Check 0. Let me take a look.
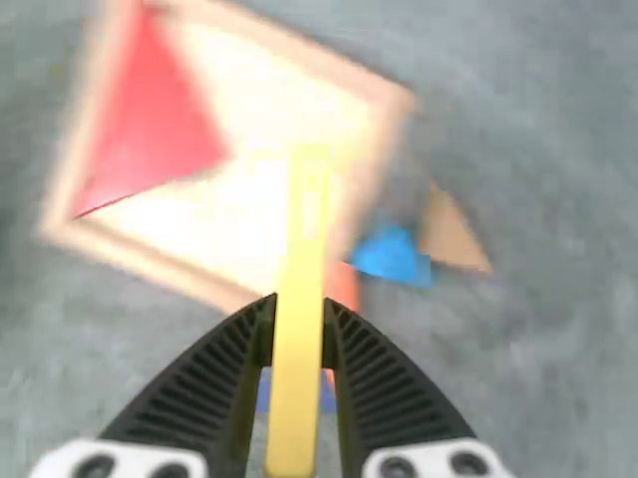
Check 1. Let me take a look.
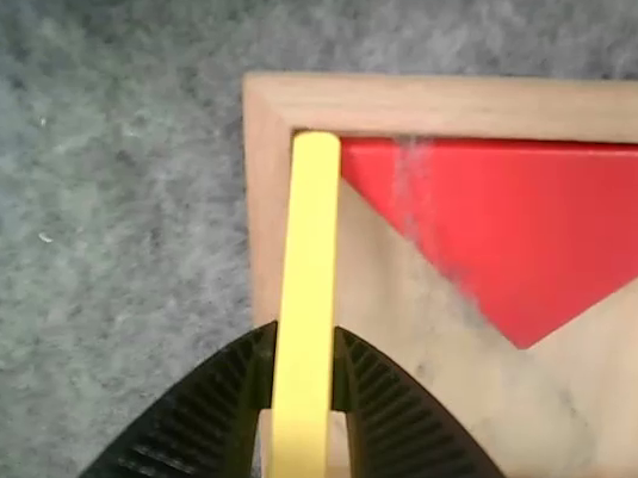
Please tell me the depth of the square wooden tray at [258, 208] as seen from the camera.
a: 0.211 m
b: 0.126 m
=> b
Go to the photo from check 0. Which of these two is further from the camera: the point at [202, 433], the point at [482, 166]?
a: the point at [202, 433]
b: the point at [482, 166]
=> b
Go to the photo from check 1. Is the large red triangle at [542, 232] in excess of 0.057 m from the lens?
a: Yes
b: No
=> a
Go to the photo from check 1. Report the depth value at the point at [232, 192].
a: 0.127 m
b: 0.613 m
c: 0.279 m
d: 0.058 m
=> a
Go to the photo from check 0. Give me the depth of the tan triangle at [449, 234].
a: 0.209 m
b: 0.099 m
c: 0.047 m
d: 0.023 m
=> a
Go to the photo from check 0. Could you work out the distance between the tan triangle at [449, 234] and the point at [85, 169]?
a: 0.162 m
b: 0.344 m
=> a
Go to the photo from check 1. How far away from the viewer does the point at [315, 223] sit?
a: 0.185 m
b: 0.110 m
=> b
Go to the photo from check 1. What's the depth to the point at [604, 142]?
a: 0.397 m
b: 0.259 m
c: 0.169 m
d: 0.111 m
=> d
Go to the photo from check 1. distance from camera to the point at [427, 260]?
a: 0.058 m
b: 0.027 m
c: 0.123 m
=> c
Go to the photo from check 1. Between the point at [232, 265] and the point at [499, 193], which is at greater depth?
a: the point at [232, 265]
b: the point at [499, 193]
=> a
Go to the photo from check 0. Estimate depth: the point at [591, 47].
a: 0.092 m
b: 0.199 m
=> b
